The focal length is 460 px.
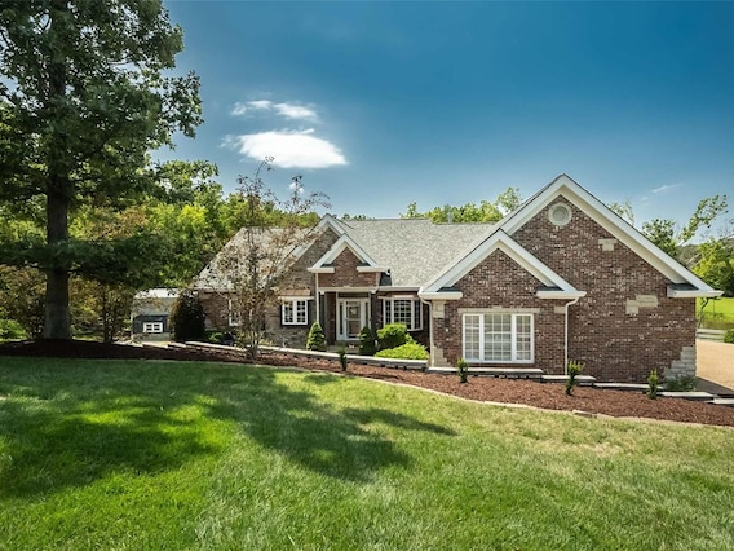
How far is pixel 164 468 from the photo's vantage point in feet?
15.8

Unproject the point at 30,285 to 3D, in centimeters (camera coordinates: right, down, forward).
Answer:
(-1187, 34, 1611)

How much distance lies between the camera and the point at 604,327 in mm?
14693

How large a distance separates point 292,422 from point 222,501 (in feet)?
8.41

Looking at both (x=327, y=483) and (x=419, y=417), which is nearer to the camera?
(x=327, y=483)

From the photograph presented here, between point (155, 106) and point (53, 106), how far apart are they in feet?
9.43

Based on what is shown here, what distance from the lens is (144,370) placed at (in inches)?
399

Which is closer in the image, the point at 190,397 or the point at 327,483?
the point at 327,483

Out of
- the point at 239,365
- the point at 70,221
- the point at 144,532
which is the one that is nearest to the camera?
the point at 144,532

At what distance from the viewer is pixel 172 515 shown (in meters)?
4.02

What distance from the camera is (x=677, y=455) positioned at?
6782 millimetres

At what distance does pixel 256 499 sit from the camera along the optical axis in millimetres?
4360

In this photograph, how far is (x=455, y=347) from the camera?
46.8ft

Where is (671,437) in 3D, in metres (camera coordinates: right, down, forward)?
(5.09, 2.71, 7.67)

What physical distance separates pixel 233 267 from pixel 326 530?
33.2 feet

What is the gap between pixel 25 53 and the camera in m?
10.9

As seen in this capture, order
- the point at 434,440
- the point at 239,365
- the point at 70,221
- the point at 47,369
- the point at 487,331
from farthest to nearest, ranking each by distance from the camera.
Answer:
1. the point at 70,221
2. the point at 487,331
3. the point at 239,365
4. the point at 47,369
5. the point at 434,440

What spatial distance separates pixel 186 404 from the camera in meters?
7.32

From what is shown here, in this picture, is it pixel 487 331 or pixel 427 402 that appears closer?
pixel 427 402

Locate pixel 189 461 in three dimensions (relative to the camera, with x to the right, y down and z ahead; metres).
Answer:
(-1.96, 2.05, 5.05)

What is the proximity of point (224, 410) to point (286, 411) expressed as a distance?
97 centimetres

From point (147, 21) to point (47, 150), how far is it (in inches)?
177

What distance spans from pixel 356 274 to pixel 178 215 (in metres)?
29.5
